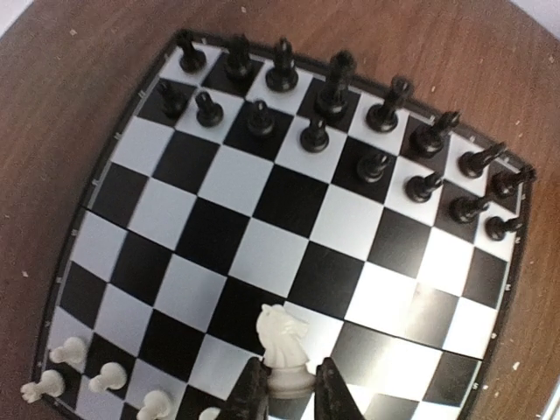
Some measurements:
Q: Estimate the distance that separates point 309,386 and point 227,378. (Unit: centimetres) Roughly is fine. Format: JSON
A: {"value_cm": 7}
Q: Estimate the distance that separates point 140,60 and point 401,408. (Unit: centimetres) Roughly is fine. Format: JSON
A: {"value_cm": 29}
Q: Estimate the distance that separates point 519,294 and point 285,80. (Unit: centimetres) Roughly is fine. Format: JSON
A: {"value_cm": 21}
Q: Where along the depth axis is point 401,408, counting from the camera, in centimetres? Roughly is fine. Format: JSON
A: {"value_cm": 13}
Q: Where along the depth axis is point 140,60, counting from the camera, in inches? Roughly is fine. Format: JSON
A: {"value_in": 7}
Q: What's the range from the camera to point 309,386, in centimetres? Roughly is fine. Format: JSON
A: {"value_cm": 8}
